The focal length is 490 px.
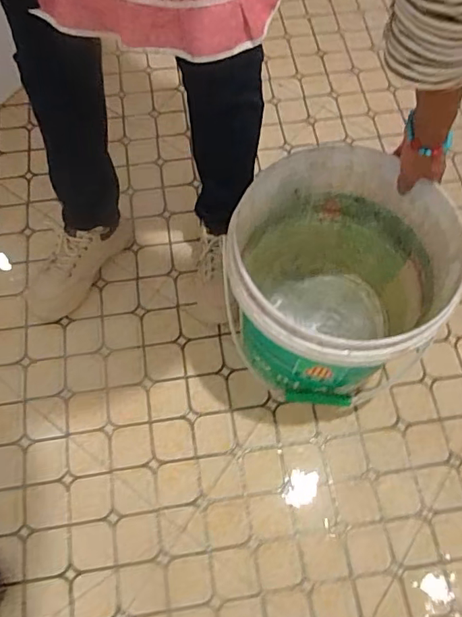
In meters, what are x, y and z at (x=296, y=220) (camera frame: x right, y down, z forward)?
(0.105, -0.141, 0.796)

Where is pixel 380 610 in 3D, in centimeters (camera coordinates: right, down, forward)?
(22.5, 45.3, 73.6)

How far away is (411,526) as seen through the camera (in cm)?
78.2

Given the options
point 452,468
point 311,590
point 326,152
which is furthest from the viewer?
point 452,468

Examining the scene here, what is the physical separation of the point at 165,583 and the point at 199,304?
456 mm

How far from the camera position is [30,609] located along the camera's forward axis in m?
0.73

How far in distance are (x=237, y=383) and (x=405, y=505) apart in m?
0.34

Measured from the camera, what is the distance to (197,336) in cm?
91.1

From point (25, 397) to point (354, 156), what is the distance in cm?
66.6

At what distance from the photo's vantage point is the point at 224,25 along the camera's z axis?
1.781 ft

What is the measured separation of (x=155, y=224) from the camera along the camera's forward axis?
1.01 m

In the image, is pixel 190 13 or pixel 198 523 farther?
pixel 198 523

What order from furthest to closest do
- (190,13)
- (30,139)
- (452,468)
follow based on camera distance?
(30,139) → (452,468) → (190,13)

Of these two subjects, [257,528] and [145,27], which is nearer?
[145,27]

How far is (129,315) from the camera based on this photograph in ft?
3.04

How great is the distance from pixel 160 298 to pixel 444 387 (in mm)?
542

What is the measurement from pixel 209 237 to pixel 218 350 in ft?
0.67

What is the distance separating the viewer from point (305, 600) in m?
0.74

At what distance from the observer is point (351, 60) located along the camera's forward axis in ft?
4.08

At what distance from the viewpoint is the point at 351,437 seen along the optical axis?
83.5 centimetres

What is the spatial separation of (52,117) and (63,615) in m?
0.73

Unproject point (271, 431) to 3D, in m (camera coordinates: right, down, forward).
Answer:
(0.069, 0.210, 0.840)

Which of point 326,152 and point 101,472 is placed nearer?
point 326,152
